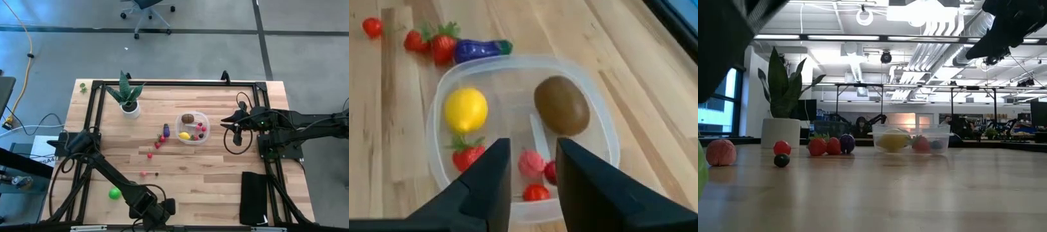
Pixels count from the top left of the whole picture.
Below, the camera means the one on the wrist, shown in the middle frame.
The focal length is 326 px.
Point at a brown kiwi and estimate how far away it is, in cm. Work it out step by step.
Position in the image: (562, 105)
Opposite edges: (548, 77), (577, 134)
Size in the image = sqrt((577 - 548)^2 + (134 - 77)^2) = 64 px
Real size: about 6.6 cm
Distance from the camera = focal length * real size / size in the image = 326 * 6.6 / 64 = 33.6 cm
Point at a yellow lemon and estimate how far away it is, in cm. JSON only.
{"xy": [464, 108], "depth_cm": 32.7}
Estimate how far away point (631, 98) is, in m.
0.40
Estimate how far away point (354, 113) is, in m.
0.35
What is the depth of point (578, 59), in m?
0.43
